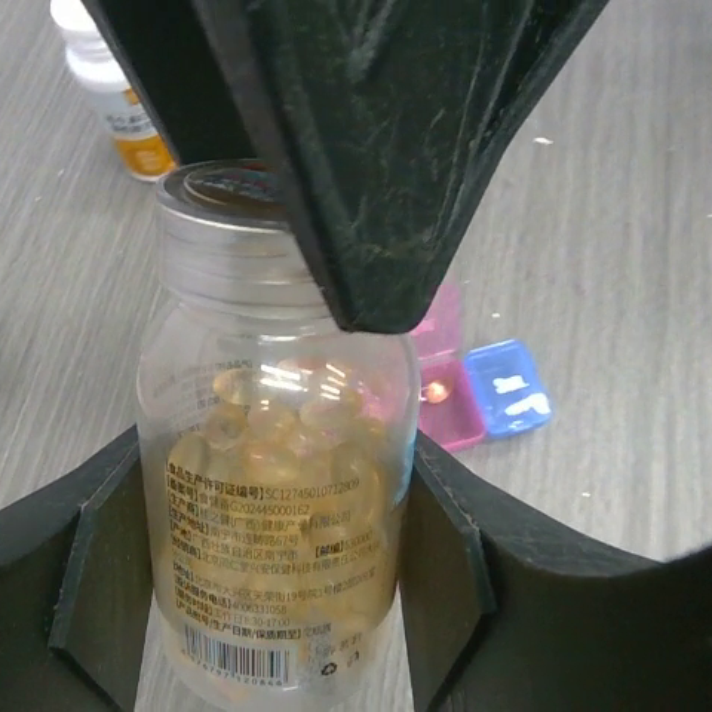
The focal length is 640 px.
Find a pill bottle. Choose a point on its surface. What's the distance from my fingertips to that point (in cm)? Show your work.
Where the fingertips would meet: pixel (272, 436), depth ≈ 14.9 cm
Pill bottle: pixel (275, 393), depth ≈ 9.5 cm
Ahead = object depth − fingertip depth = 9.5 − 14.9 = -5.4 cm
Right of the fingertips ≈ 0.2 cm
Down from the fingertips ≈ -1.3 cm
Straight-line distance = √(ahead² + right² + down²) = √((-5.4)² + 0.2² + (-1.3)²) = 5.6 cm
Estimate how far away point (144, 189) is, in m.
0.376
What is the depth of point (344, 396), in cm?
9.7
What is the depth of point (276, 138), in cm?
6.7
